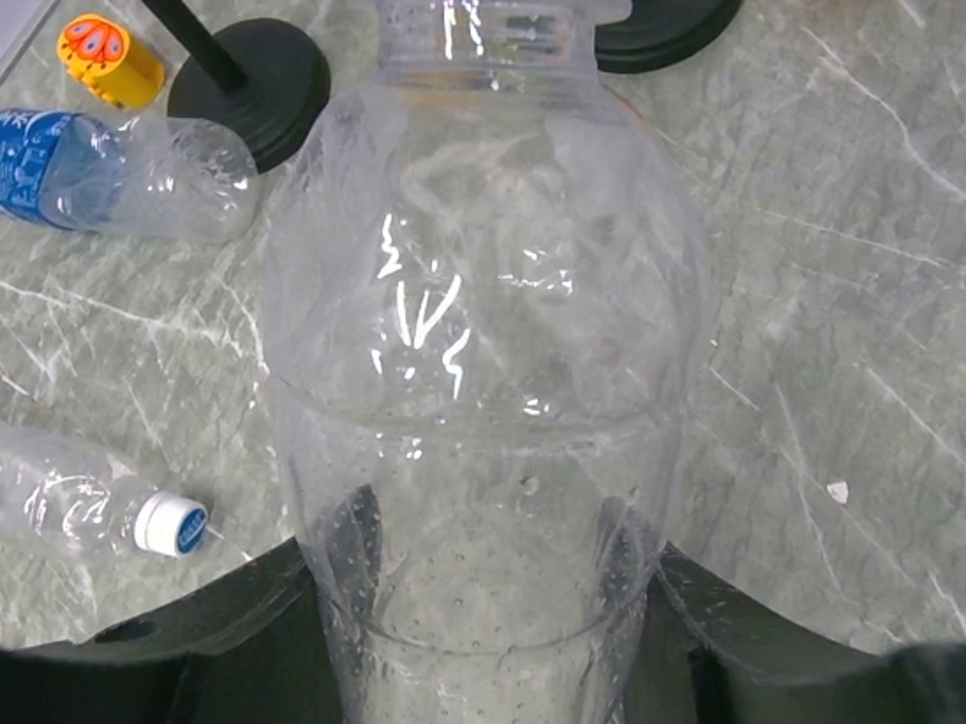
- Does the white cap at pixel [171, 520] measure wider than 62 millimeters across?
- Nope.
